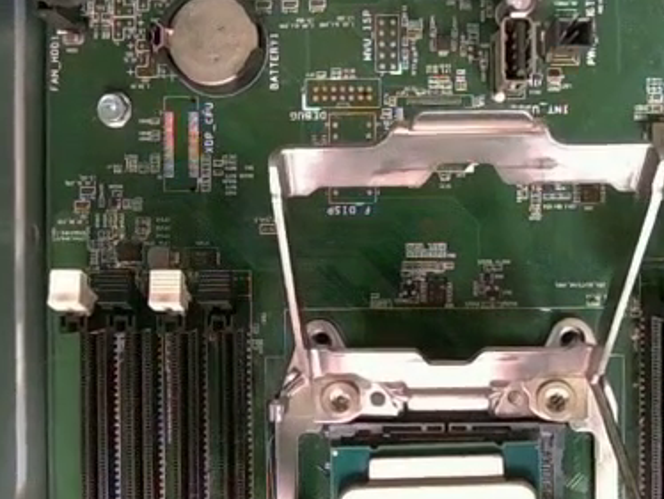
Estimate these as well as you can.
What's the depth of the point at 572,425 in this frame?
Approx. 0.151 metres
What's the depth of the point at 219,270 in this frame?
Approx. 0.151 metres
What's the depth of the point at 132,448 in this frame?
Approx. 0.159 metres
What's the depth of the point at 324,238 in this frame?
Approx. 0.159 metres
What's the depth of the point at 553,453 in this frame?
Approx. 0.151 metres
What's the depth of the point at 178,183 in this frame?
Approx. 0.162 metres
